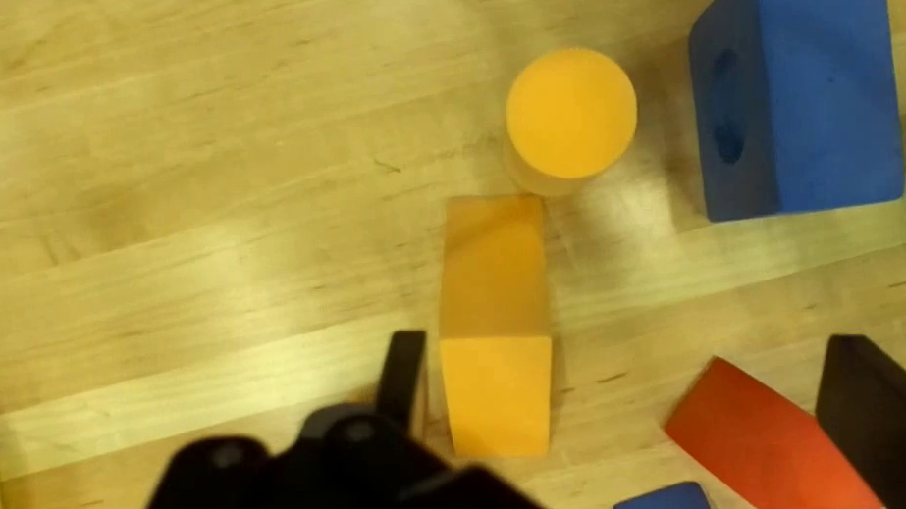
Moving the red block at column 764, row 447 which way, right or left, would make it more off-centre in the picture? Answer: right
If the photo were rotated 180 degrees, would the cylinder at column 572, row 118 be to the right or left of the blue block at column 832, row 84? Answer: right
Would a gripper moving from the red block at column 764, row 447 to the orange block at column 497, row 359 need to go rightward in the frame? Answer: no
